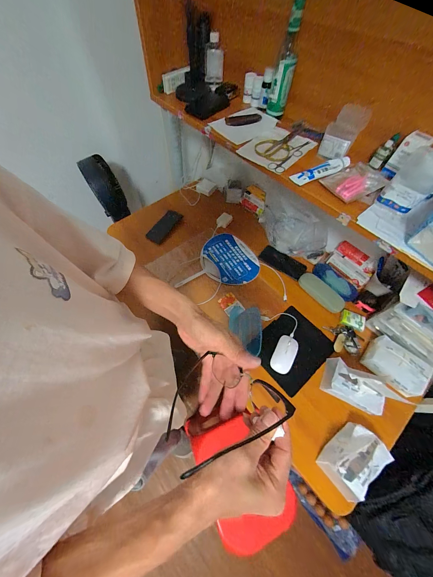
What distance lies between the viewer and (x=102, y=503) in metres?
0.36

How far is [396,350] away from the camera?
610 mm

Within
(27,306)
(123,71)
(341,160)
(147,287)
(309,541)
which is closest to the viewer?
(27,306)

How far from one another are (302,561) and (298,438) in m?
1.01

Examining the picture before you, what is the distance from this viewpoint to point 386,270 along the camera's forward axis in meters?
0.66

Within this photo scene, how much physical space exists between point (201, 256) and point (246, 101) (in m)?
0.49

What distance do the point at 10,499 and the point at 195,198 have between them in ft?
3.30

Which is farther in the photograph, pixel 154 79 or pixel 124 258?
pixel 154 79

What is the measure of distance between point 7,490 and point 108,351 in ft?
0.45

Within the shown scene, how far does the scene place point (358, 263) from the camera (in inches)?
28.99

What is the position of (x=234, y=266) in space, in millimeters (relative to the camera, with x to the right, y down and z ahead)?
(60, -86, 800)

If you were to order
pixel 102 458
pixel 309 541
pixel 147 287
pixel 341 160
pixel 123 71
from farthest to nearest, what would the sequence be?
pixel 309 541 > pixel 123 71 > pixel 341 160 > pixel 147 287 > pixel 102 458

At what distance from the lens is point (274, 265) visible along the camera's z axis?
0.83m

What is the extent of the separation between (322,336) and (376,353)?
0.430ft

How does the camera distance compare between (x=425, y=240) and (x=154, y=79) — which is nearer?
(x=425, y=240)

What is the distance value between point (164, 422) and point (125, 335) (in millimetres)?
238

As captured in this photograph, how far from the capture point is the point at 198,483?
0.816ft

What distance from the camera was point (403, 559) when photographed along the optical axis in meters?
0.68

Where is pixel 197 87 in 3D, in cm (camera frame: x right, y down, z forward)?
(-6.2, -64.1, 66.8)

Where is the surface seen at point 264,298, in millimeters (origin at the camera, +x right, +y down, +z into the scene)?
(155, 28, 739)

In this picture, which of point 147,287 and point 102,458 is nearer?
point 102,458

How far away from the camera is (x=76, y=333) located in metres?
0.22

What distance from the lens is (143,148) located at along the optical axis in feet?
3.54
